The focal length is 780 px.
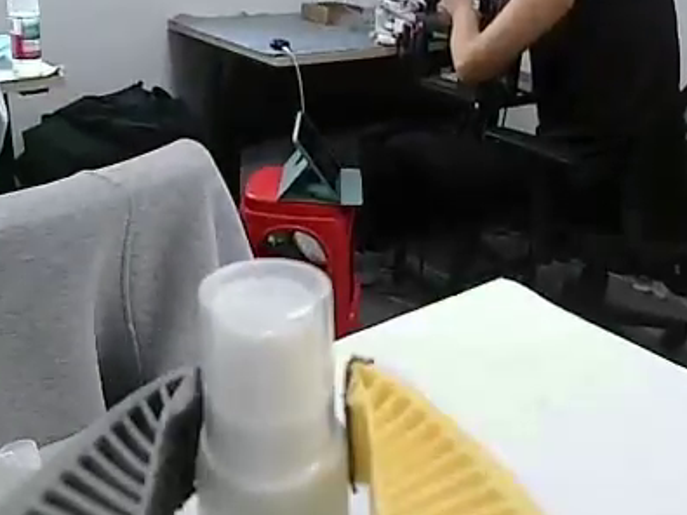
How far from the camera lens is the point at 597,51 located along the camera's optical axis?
162.1 cm

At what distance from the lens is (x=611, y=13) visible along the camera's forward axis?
1.582 m

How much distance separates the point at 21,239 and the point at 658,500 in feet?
1.645

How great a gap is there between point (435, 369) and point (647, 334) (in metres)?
1.573

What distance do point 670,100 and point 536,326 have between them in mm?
1041

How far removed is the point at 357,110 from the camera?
265.5 centimetres

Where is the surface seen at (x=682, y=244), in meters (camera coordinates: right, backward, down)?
(0.744, -1.788, -0.030)

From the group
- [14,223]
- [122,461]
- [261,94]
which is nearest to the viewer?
[122,461]

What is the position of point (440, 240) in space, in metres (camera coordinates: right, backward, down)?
(0.266, -2.172, -0.046)

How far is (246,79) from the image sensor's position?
2.599 m

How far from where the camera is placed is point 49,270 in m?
0.559

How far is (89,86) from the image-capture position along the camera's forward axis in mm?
2671

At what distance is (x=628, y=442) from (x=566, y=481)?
7.8cm

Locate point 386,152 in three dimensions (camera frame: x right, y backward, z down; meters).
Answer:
(0.121, -2.187, -0.293)

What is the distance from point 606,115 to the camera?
1677 millimetres

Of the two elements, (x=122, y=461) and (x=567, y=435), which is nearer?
(x=122, y=461)

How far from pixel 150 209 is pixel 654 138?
4.436 feet

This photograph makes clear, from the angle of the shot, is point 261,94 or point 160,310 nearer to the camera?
point 160,310

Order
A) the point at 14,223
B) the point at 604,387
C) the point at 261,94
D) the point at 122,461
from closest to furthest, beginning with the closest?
the point at 122,461 < the point at 14,223 < the point at 604,387 < the point at 261,94

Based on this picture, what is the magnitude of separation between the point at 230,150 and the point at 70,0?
0.723 m

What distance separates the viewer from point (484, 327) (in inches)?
32.52

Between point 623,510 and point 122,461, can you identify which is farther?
point 623,510

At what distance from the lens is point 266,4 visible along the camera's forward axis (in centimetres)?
299.3
